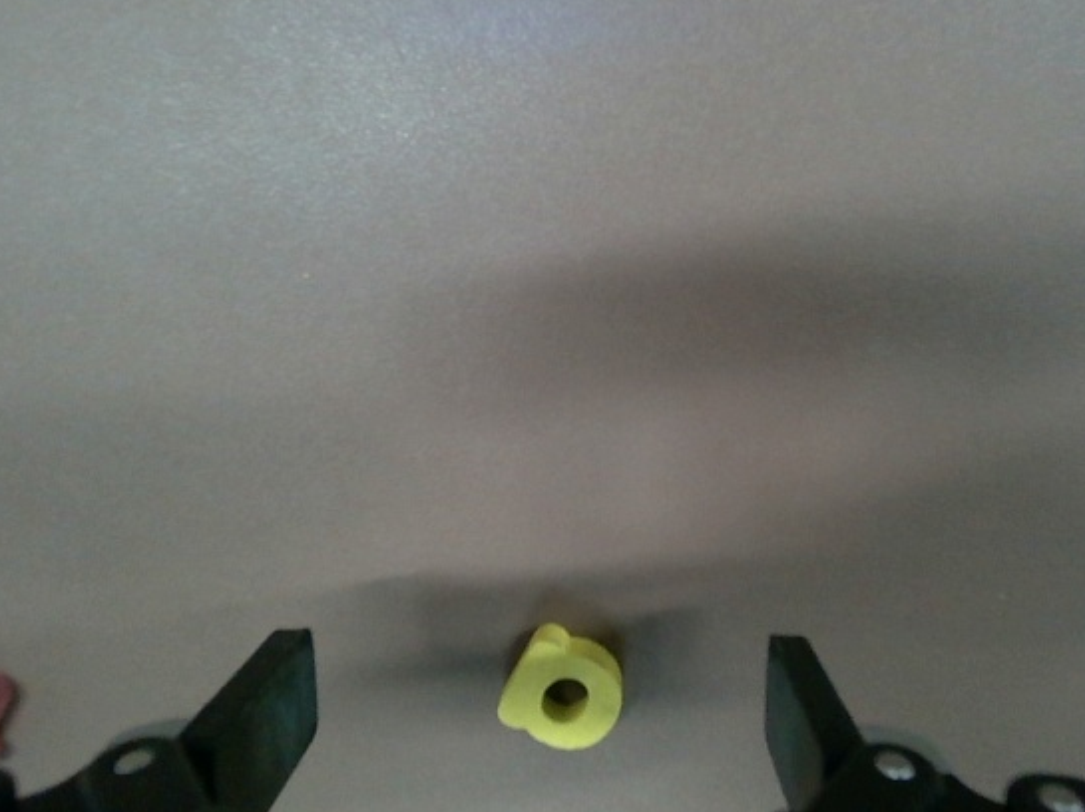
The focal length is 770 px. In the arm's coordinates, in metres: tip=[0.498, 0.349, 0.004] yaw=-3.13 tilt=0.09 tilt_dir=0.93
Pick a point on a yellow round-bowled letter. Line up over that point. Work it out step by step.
Yellow round-bowled letter: at (558, 693)
Going straight down, the gripper lands at: (550, 637)
Error right in the image ≈ 0.001 m
Error up in the image ≈ -0.018 m
Image right, in the arm's axes = (cos(yaw), sin(yaw)) = (cos(-3.13), sin(-3.13)) = (-1.000, -0.012)
Image up, in the arm's axes = (-sin(yaw), cos(yaw)) = (0.012, -1.000)
Move = error right × image right + error up × image up = 0.001 × (-1.000, -0.012) + (-0.018) × (0.012, -1.000) = (-0.001, 0.018) m
Target = tip + move = (0.498, 0.349) + (-0.001, 0.018) = (0.497, 0.367) m
Length of the move = √((-0.001)² + 0.018²) = 0.018 m
Lined up before moving (within 0.02 m)? 0.018 < 0.02, so yes
